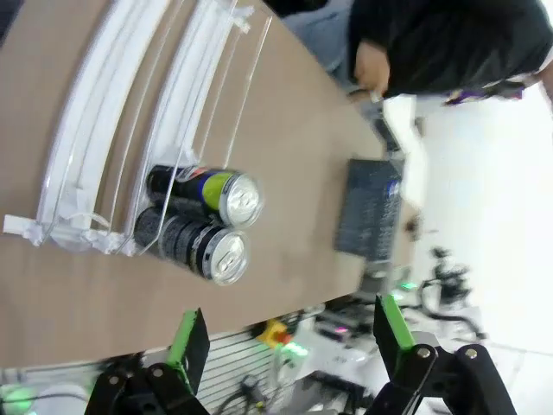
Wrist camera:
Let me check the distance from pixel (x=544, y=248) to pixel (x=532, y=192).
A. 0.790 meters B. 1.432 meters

A. 0.790 meters

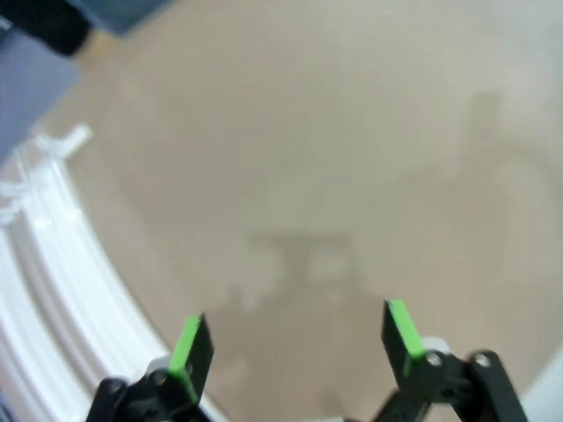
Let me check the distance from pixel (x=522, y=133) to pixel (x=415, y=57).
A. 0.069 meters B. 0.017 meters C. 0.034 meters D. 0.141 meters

D. 0.141 meters

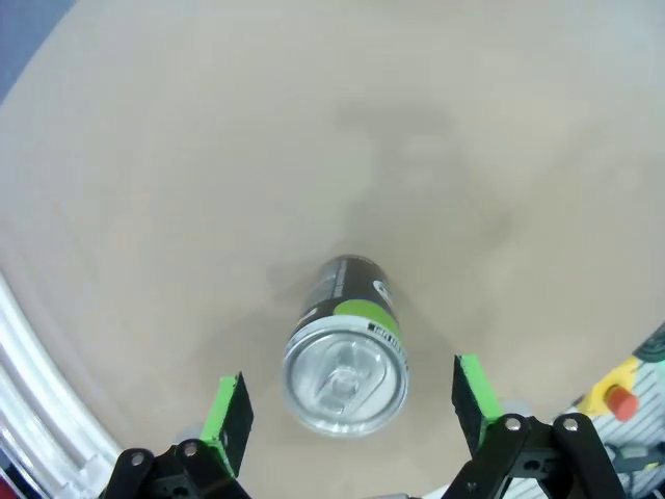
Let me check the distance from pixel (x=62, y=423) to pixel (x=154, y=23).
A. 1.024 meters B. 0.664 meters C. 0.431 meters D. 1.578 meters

C. 0.431 meters

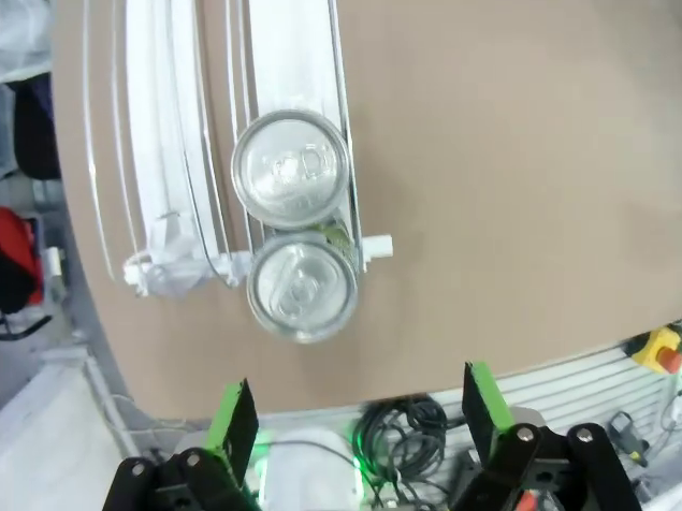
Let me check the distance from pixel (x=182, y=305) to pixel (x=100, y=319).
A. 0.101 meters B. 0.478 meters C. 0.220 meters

A. 0.101 meters

